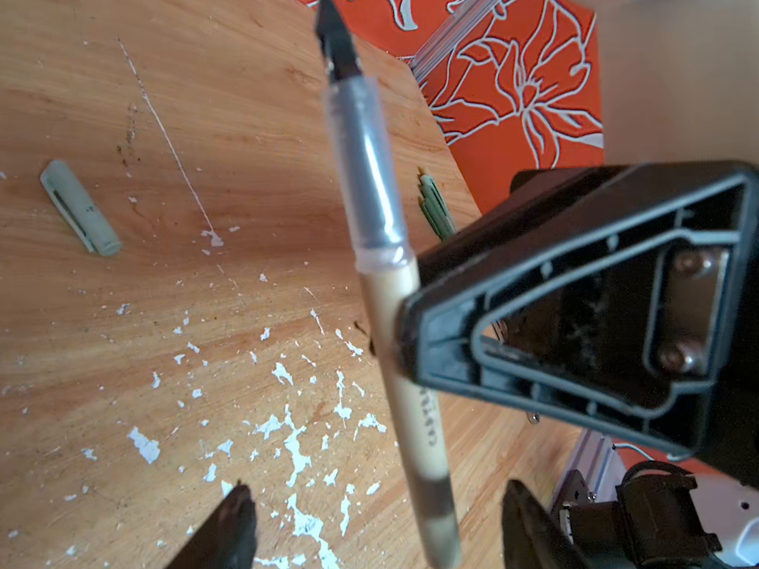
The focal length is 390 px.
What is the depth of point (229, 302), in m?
0.281
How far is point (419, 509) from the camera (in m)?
0.083
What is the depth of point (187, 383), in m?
0.238
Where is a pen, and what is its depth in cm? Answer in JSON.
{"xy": [383, 255], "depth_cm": 7.2}
